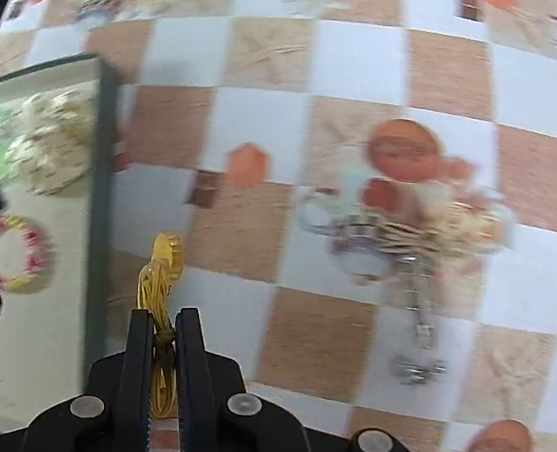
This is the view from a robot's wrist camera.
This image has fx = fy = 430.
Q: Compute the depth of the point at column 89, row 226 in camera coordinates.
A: The range from the camera to the point at column 89, row 226 is 254 mm.
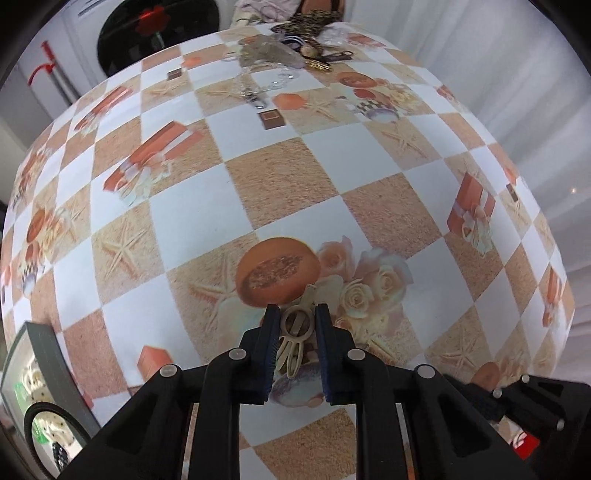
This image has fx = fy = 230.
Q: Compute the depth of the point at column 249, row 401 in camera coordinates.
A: The range from the camera to the point at column 249, row 401 is 67 mm.
